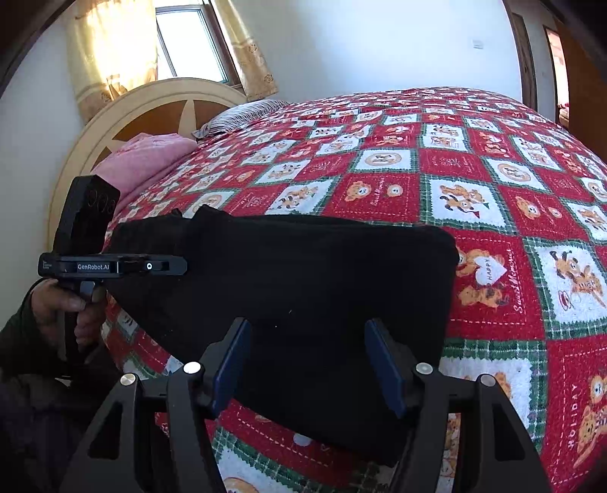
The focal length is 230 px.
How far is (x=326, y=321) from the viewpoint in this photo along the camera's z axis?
0.130 m

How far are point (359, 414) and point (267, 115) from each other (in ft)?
4.624

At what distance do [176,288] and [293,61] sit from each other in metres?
2.558

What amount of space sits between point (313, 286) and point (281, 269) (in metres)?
0.031

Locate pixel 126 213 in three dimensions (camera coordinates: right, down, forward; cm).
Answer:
(-56.1, -14.8, 56.0)

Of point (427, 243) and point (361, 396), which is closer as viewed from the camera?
point (361, 396)

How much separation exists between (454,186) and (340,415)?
23.3 centimetres

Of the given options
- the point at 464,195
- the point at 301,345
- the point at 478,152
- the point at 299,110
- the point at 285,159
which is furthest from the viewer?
the point at 299,110

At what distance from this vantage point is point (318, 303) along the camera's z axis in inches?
5.38

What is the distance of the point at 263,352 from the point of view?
135mm

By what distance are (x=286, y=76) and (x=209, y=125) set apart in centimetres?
137.7

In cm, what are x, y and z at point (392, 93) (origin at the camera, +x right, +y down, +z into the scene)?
(44.8, -87.1, 91.9)

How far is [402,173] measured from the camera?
243mm

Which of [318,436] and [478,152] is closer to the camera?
[318,436]

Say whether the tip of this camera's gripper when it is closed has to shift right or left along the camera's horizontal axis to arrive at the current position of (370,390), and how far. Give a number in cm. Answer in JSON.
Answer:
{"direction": "right", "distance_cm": 3.1}

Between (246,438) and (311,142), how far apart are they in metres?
0.509

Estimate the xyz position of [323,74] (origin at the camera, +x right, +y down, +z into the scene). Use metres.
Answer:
(0.170, -1.847, 1.759)

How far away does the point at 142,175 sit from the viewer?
0.674 m

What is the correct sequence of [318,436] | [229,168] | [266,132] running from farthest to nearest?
[266,132], [229,168], [318,436]

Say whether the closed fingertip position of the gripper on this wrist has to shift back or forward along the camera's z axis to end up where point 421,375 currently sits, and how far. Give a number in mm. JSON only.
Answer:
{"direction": "back", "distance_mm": 65}

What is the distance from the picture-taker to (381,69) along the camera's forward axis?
153.2cm

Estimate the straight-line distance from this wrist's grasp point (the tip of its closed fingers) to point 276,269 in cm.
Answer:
5.2

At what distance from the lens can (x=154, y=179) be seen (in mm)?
733

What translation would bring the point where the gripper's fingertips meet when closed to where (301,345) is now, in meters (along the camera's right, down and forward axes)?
(-0.004, 0.012, -0.001)

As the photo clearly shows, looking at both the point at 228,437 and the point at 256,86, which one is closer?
the point at 228,437

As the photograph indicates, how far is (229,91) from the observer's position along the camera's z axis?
1363mm

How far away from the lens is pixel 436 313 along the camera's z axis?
108 mm
